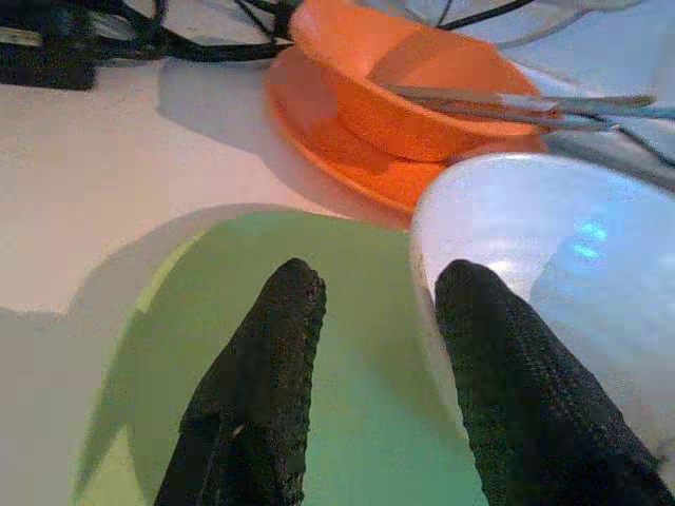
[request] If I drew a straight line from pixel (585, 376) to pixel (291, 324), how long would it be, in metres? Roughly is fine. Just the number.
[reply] 0.05
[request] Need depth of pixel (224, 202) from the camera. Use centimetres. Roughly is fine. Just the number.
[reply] 22
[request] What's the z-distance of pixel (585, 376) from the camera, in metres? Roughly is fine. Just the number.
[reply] 0.06
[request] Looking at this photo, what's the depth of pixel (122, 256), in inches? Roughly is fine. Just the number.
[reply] 7
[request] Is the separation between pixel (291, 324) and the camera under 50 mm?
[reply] no
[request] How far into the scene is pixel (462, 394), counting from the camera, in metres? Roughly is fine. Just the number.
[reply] 0.08
